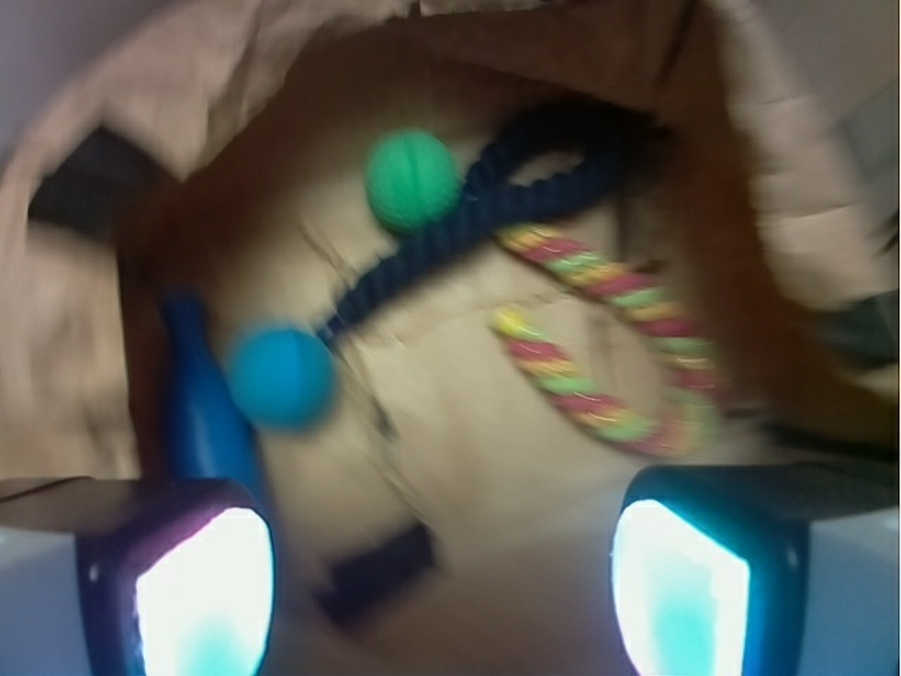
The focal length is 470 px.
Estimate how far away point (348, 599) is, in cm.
18.0
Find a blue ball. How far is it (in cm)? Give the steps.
Pixel: (279, 373)
Edge pixels: (227, 377), (335, 377)
Apparent size = 335 - 227 = 108 px
Actual size ≈ 3.8 cm
Distance from the camera = focal length · actual size / apparent size = 470 · 3.8 / 108 = 16.5 cm
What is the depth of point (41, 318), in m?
0.10
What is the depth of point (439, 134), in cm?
19.7
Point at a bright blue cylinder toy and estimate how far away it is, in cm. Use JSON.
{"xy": [211, 444], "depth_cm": 16.1}
